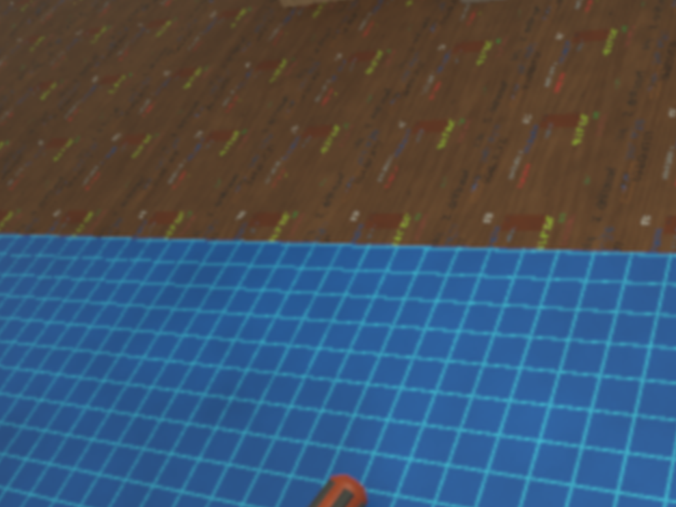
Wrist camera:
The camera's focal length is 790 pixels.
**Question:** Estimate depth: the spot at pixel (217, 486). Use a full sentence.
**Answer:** The distance between the camera and the spot at pixel (217, 486) comes out to 0.30 m.

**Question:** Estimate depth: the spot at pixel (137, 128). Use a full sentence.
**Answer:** The distance between the camera and the spot at pixel (137, 128) comes out to 2.35 m.

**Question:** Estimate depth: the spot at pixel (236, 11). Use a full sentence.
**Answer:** The distance between the camera and the spot at pixel (236, 11) comes out to 2.65 m.

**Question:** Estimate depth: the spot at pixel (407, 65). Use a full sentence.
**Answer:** The distance between the camera and the spot at pixel (407, 65) comes out to 2.05 m.

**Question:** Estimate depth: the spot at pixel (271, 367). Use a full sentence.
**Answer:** The distance between the camera and the spot at pixel (271, 367) comes out to 0.34 m.

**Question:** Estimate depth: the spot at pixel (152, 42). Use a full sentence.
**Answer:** The distance between the camera and the spot at pixel (152, 42) comes out to 2.73 m.

